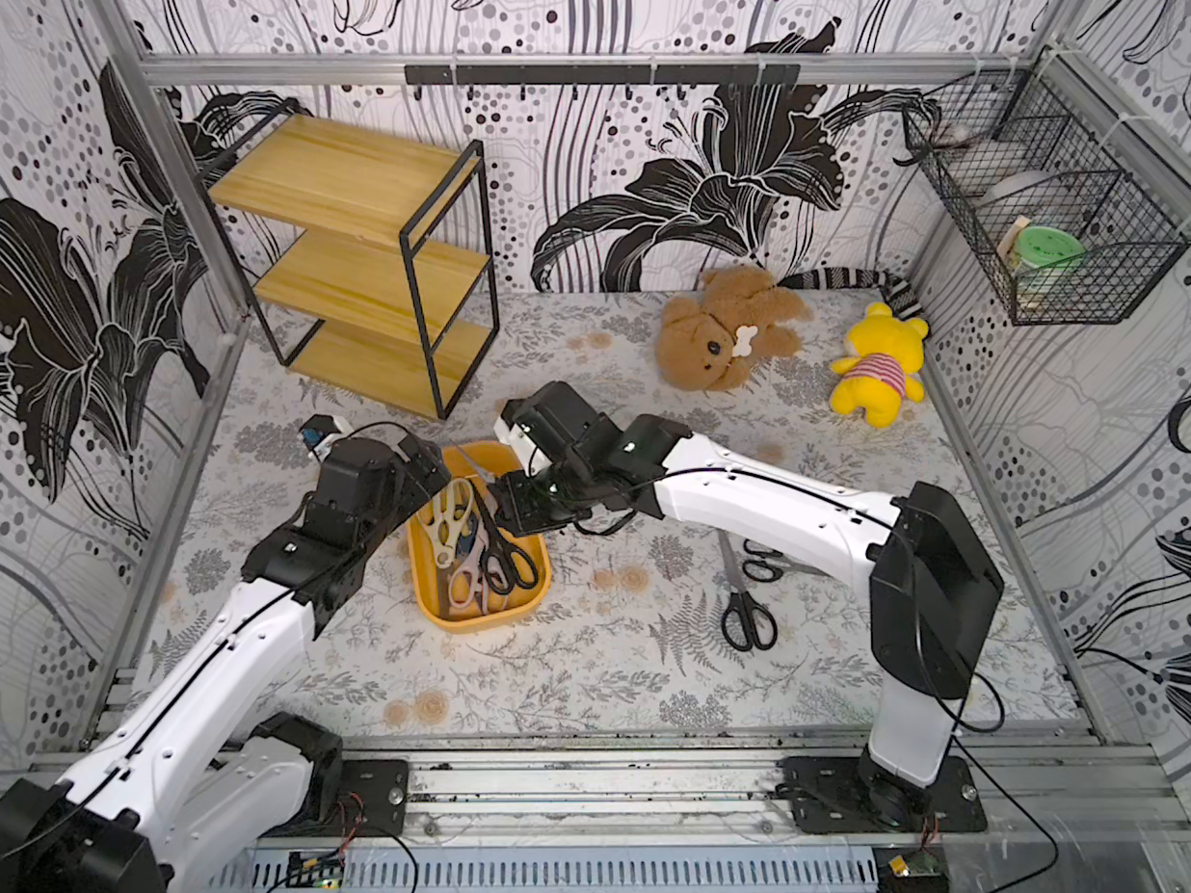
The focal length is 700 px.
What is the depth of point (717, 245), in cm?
119.6
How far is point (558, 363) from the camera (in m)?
1.15
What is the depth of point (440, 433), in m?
1.06
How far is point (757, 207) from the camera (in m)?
1.15
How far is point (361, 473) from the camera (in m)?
0.61
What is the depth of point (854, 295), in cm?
124.2
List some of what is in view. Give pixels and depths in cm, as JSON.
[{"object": "yellow plush bear", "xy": [887, 352], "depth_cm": 105.1}, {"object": "brown teddy bear", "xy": [709, 342], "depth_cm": 103.3}, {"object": "black scissors", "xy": [746, 622], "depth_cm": 87.3}, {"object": "wooden three-tier shelf", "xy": [354, 243], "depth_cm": 81.3}]
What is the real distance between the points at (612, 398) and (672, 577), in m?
0.30
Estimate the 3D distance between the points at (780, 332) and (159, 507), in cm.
98.6
